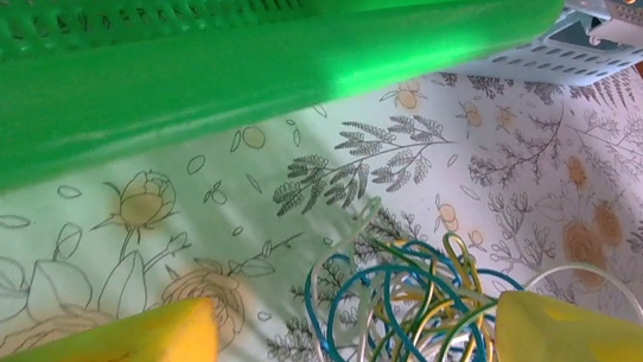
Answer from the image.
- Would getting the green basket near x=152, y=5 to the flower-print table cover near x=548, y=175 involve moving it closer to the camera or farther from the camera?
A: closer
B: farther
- B
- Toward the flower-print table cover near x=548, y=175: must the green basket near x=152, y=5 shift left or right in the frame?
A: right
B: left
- A
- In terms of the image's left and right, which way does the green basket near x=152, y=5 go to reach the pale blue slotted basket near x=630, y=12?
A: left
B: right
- B
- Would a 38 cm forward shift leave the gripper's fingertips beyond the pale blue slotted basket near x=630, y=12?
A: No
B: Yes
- B
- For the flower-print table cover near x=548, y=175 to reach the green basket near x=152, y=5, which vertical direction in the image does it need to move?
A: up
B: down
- A
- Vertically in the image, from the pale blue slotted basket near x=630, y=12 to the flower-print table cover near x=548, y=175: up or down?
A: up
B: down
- B
